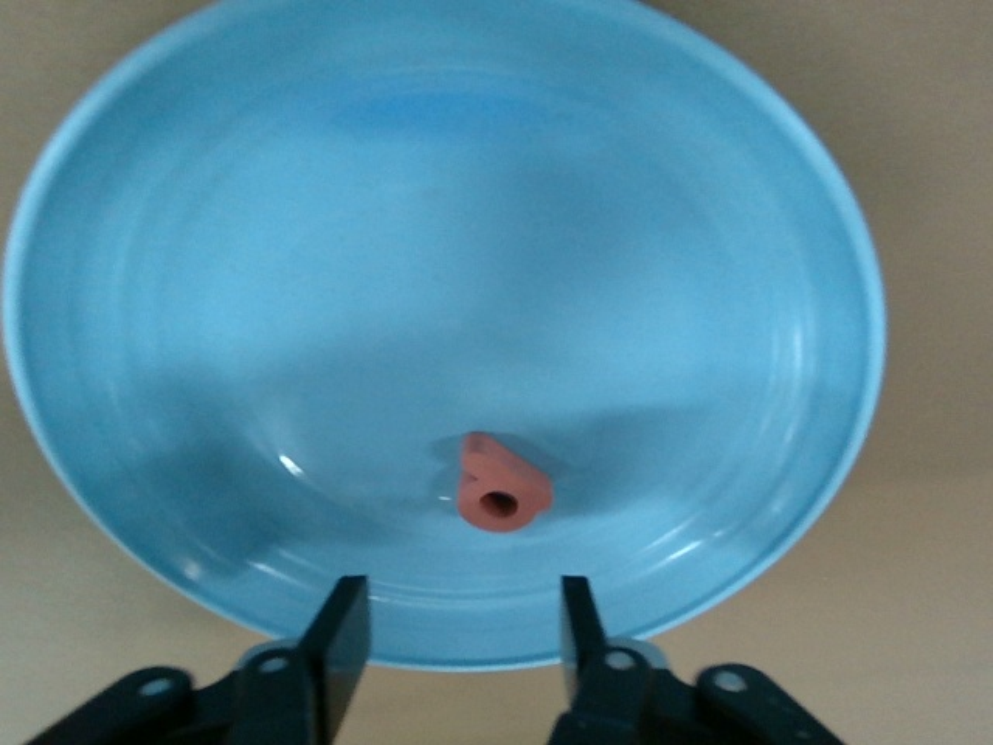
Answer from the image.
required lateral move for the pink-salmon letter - Right
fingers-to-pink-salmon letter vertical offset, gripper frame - Up: 0.03 metres
